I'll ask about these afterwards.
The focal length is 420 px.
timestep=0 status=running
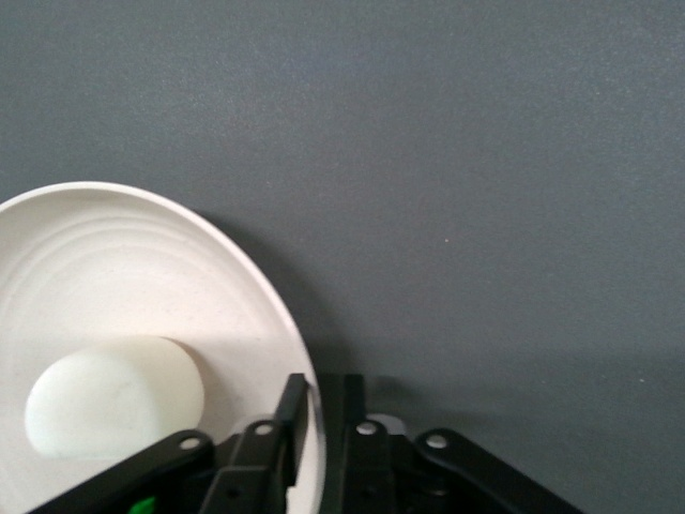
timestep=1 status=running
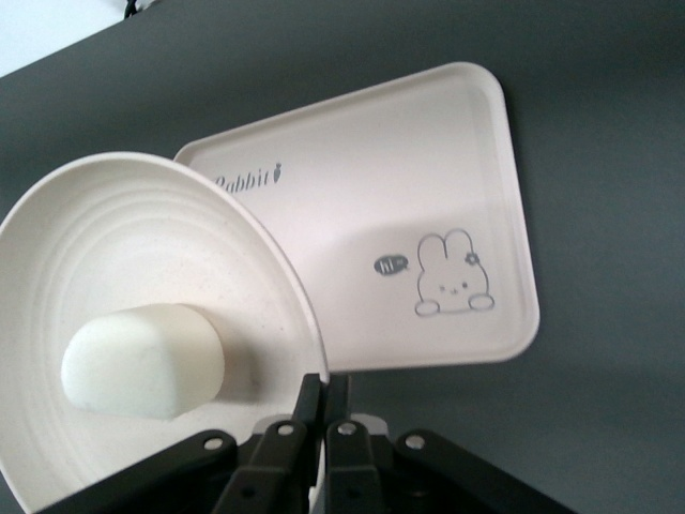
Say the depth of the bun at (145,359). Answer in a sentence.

It's about 154 millimetres away.

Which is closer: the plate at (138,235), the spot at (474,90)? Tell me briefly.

the plate at (138,235)

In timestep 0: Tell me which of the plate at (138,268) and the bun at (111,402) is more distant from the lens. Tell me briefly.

Probably the plate.

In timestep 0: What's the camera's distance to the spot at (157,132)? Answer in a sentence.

The camera is 182 millimetres from the spot at (157,132).

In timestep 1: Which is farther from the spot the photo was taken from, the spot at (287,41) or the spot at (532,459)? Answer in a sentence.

That would be the spot at (287,41).

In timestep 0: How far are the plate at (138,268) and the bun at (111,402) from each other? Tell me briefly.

Best guess: 58 millimetres.

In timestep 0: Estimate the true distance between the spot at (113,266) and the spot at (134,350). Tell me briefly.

Roughly 44 millimetres in a straight line.

